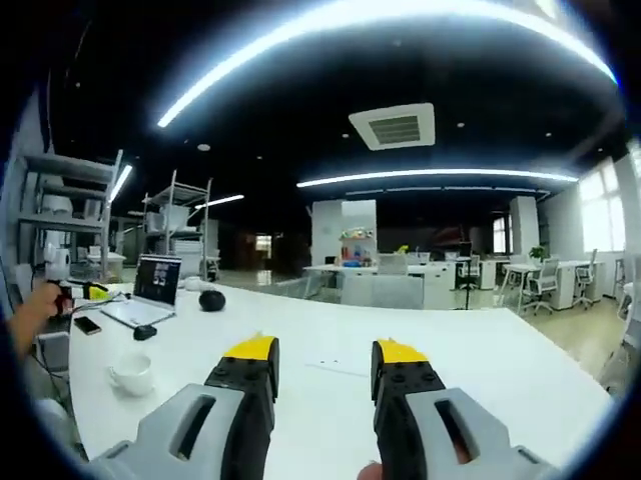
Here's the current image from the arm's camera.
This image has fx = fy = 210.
Q1. Would the bench at (471, 360) be more than 0.75 m from the camera in this shot?
[a] Yes
[b] No
A1. [b]

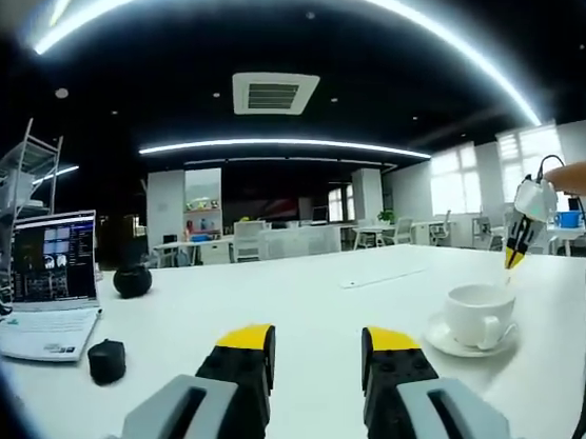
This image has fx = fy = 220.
Q2. Would the surface at (379, 303) be more than 0.19 m from the camera in this shot?
[a] Yes
[b] No
A2. [a]

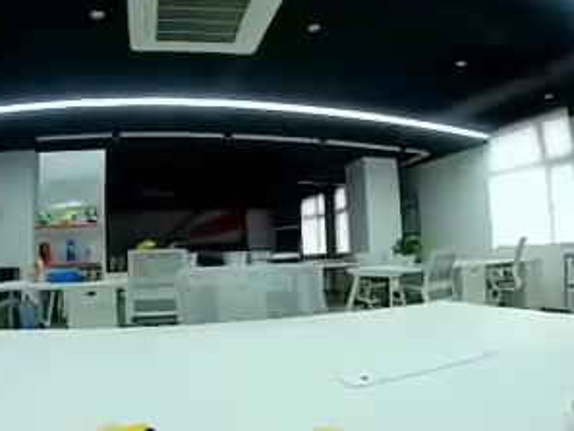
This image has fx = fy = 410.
Q3. Would the ceiling vent at (205, 12) be more than 1.1 m from the camera in this shot?
[a] Yes
[b] No
A3. [a]

